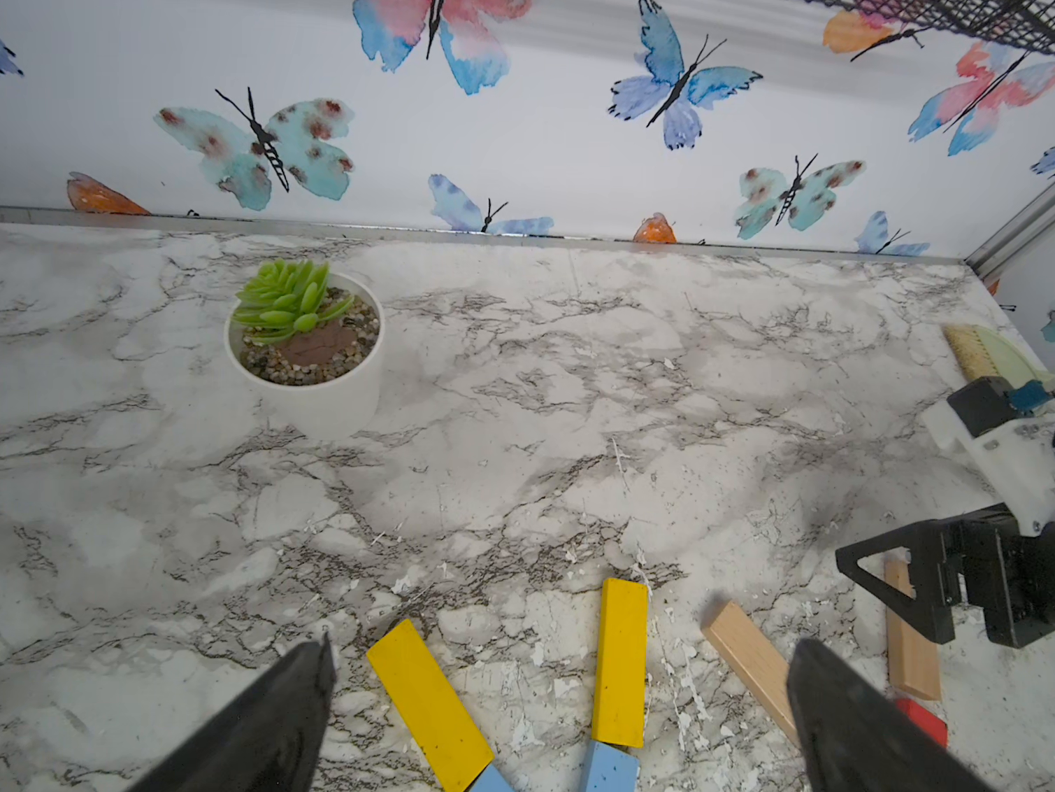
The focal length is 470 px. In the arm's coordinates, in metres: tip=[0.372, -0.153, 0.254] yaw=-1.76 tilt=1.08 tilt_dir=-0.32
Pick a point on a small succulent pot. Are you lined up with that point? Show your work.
Small succulent pot: at (303, 336)
Where the gripper would land, going straight down: (466, 706)
Offset right in the image ~ -0.123 m
Offset up in the image ~ 0.179 m
Image right, in the arm's axes = (cos(yaw), sin(yaw)) = (cos(-1.76), sin(-1.76)) = (-0.188, -0.982)
Image up, in the arm's axes = (-sin(yaw), cos(yaw)) = (0.982, -0.188)
Move = offset right * image right + offset up * image up = -0.123 * (-0.188, -0.982) + 0.179 * (0.982, -0.188) = (0.199, 0.087) m
Goal = tip + move = (0.372, -0.153) + (0.199, 0.087) = (0.571, -0.066) m
Distance to move = sqrt(0.199**2 + 0.087**2) = 0.217 m
Lined up (within 0.02 m)? 0.217 >= 0.02, so no
